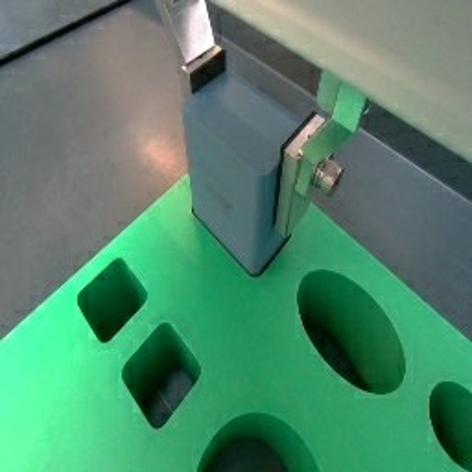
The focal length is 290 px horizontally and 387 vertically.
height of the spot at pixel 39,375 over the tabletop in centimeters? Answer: Its height is 5.1 centimeters.
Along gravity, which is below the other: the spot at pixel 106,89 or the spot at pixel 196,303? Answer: It's the spot at pixel 106,89.
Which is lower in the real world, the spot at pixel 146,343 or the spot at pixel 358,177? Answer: The spot at pixel 358,177 is lower.
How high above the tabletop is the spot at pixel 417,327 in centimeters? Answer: It's 5.0 centimeters up.
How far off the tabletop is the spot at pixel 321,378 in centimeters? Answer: Its height is 5.1 centimeters.
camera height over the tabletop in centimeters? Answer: It's 18.3 centimeters up.
